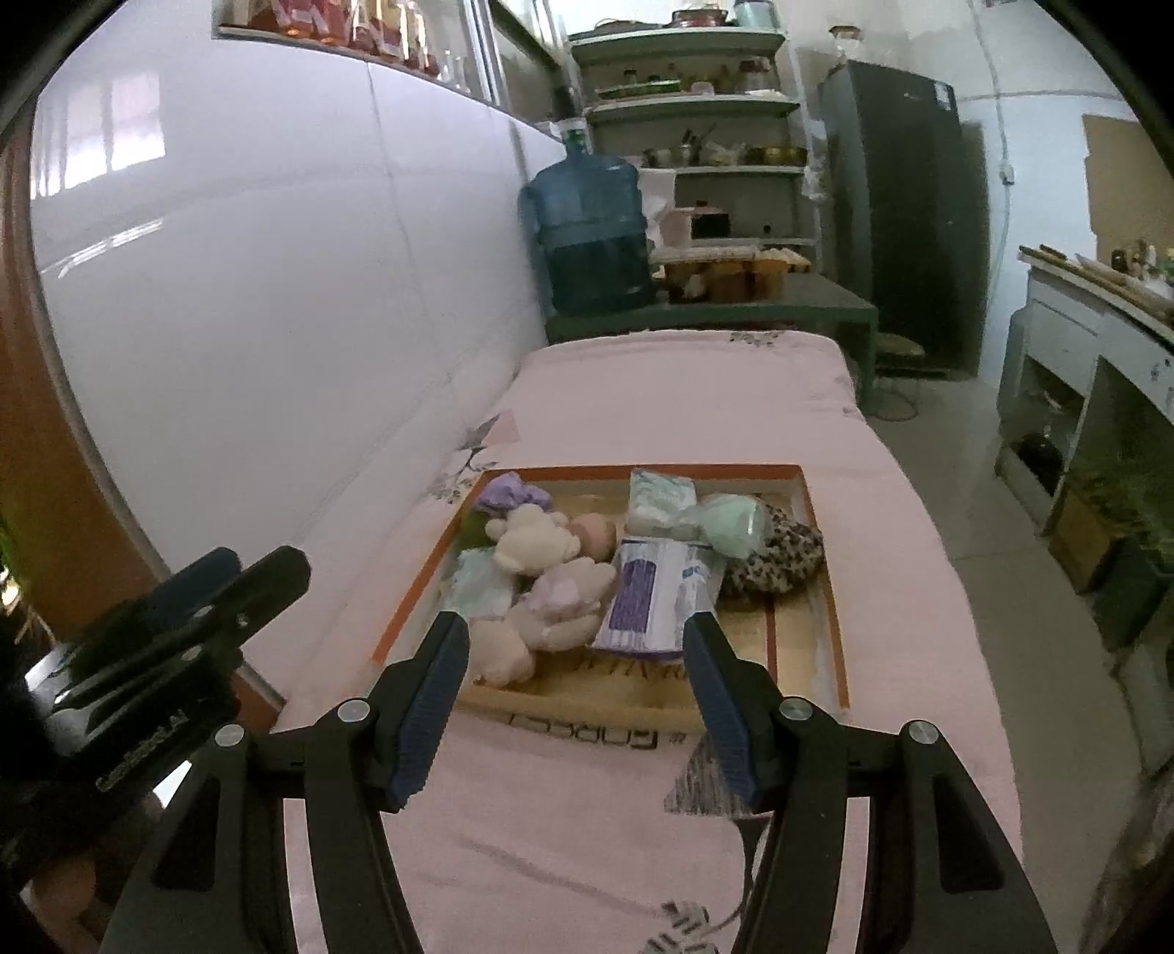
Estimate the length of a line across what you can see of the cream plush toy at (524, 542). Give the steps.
True size ≈ 6.0 cm
Edges: (494, 557), (567, 523)
Size in the image = √((567 − 494)² + (557 − 523)²) = 81 px
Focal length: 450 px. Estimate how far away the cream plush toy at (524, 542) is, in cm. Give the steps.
Distance = focal length × true size / size in the image = 450 × 6.0 / 81 = 33.3 cm
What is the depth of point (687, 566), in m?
0.267
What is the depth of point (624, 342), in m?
0.716
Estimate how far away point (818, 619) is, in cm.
26.0
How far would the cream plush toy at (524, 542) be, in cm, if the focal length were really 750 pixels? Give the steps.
Distance = focal length × true size / size in the image = 750 × 6.0 / 81 = 55.6 cm
